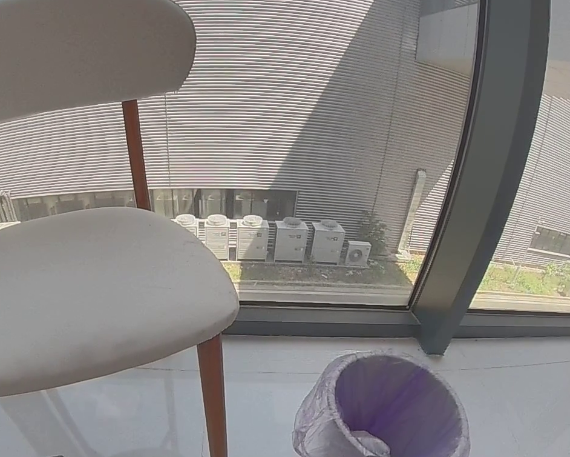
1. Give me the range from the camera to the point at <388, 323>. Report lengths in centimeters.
The range from the camera to the point at <388, 323> is 92.3 cm.
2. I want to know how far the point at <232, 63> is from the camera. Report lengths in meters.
The estimated depth of the point at <232, 63> from the camera is 0.685 m.
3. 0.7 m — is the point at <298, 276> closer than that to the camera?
No.
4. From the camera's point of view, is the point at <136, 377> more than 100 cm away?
No.
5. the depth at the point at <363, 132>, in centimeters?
The estimated depth of the point at <363, 132> from the camera is 79.0 cm.
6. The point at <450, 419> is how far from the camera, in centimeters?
The camera sees the point at <450, 419> at a depth of 42.9 cm.
